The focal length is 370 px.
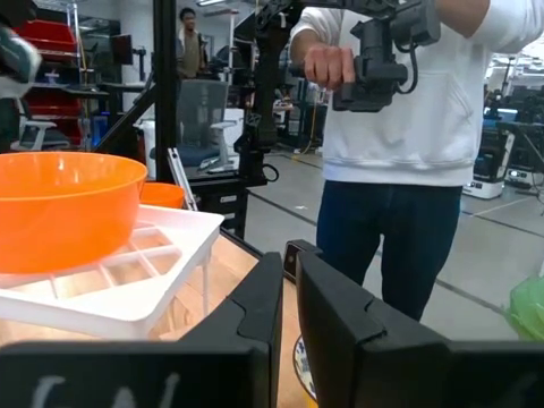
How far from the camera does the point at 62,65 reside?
3.461 m

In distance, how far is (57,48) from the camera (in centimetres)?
342.6

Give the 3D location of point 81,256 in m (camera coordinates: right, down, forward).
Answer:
(-0.108, 0.030, 0.203)

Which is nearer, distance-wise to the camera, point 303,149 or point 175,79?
point 175,79

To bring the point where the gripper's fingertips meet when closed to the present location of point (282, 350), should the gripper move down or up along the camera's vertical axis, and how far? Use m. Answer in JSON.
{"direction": "down", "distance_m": 0.127}

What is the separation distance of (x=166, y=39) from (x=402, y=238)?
0.637m

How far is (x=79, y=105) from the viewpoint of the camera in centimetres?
350.7

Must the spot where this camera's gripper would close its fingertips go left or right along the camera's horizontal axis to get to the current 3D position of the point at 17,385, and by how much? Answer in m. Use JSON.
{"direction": "left", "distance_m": 0.030}

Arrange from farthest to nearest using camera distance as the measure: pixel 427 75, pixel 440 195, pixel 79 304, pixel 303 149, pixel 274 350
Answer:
pixel 303 149
pixel 440 195
pixel 427 75
pixel 79 304
pixel 274 350

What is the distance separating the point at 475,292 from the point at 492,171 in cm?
205.9

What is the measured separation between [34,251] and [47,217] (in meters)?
0.021

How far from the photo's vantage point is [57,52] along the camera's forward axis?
342.8cm

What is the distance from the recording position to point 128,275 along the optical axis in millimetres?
210

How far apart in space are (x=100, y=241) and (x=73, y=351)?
19.6 centimetres

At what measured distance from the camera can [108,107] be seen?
3532 millimetres

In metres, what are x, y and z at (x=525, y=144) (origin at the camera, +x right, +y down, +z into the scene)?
(2.365, -0.556, 3.497)

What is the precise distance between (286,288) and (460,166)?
465mm

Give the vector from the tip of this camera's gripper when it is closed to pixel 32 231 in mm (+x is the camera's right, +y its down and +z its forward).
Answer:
(-126, -6, 68)

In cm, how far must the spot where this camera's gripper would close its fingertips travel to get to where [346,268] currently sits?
79.5

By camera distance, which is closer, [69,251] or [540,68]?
[69,251]

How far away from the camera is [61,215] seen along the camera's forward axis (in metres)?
0.182

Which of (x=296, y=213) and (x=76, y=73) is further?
(x=76, y=73)

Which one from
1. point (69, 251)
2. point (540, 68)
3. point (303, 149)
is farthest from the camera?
point (303, 149)

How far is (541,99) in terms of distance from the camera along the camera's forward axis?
3.943m

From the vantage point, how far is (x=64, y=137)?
138.64 inches

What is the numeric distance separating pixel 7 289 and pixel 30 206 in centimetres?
4.5

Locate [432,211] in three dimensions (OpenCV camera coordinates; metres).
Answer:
(0.330, 0.015, 0.768)
